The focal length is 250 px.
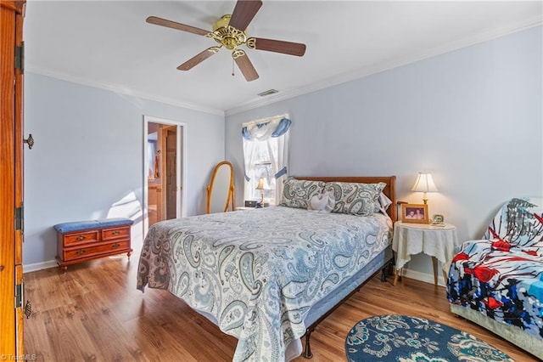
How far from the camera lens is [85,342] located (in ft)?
5.87

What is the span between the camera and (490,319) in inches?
73.0

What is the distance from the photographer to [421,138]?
2.89 m

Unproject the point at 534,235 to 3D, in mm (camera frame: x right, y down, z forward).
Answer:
(2173, 451, 2064)

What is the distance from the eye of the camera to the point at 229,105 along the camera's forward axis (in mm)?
4957

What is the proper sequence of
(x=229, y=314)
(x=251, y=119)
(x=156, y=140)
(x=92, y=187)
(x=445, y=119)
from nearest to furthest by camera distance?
1. (x=229, y=314)
2. (x=445, y=119)
3. (x=92, y=187)
4. (x=251, y=119)
5. (x=156, y=140)

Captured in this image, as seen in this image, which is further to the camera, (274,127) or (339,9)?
(274,127)

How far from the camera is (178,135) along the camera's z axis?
4.70m

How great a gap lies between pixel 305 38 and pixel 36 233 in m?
3.99

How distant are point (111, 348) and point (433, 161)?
3.41m

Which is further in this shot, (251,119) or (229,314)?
(251,119)

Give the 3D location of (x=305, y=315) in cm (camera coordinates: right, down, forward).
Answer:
(21, 83, 154)

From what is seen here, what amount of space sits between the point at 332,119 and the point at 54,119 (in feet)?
12.3

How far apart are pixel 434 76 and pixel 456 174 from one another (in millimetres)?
1121

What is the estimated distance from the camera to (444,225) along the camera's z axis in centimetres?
257

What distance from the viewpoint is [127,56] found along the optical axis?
288cm

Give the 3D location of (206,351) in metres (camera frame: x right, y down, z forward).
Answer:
(-0.44, 1.16, 1.71)

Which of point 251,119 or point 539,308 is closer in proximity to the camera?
point 539,308

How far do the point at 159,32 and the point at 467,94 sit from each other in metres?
3.17

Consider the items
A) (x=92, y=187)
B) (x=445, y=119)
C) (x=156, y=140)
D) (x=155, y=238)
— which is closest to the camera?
(x=155, y=238)

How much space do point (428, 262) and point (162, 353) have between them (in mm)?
2778

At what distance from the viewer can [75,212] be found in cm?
348

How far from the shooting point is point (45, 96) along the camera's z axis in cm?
323
